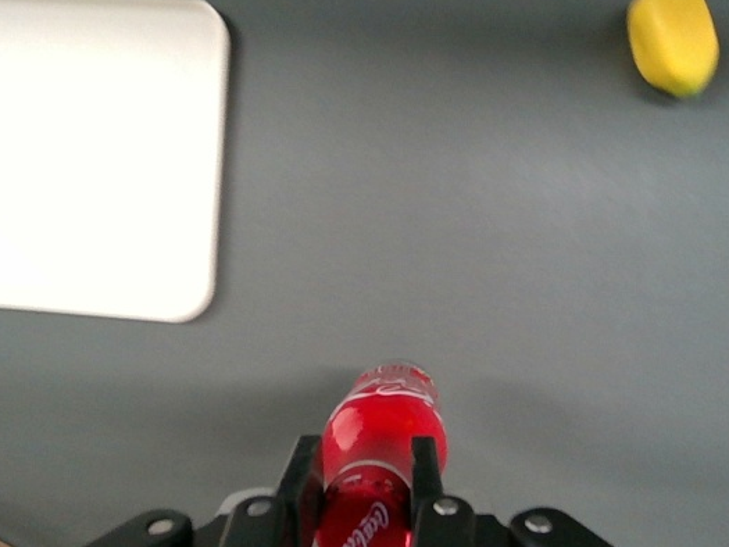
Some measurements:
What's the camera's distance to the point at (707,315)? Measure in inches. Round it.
Approximately 16in.
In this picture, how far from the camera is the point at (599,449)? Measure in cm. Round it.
Approximately 43cm.
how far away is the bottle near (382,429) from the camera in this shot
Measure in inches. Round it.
Approximately 8in.
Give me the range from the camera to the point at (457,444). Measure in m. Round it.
Approximately 0.44m.
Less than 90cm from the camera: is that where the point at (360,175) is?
Yes.
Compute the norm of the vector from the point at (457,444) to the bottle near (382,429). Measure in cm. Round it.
Approximately 27cm.
